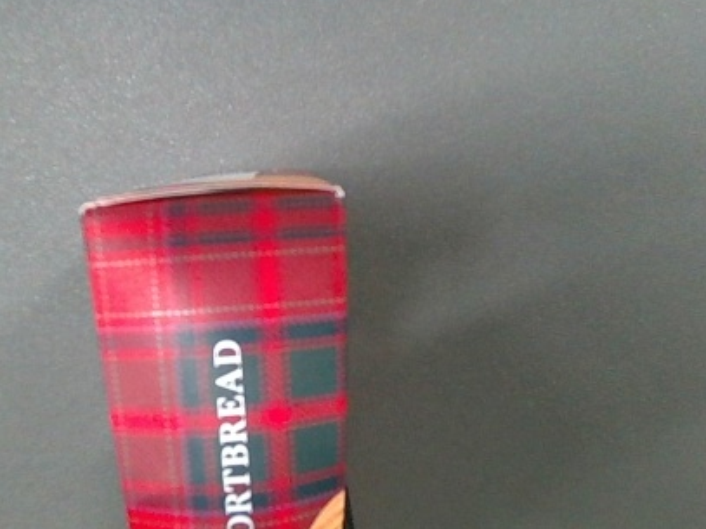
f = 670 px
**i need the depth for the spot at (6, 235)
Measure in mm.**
The camera is 186 millimeters from the spot at (6, 235).

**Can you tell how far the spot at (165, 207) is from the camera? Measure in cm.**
The spot at (165, 207) sits about 9.8 centimeters away.

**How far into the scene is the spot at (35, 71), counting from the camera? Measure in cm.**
I'd estimate 18.1 centimeters.

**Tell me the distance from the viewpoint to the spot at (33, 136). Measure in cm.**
Around 18.3 centimeters.

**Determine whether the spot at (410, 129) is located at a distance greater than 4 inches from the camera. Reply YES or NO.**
YES

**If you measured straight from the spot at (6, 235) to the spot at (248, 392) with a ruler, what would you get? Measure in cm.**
Around 12.1 centimeters, point to point.

